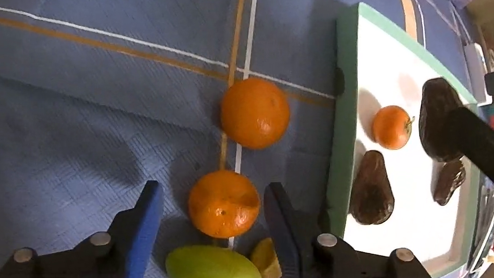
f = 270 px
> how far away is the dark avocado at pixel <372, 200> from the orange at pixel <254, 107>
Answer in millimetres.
They're about 104 millimetres apart.
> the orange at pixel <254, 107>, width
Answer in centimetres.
Looks like 3.6 centimetres.
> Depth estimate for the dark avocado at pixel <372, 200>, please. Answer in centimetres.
14.7 centimetres or so.
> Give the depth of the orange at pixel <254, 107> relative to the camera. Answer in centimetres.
That's 13.1 centimetres.
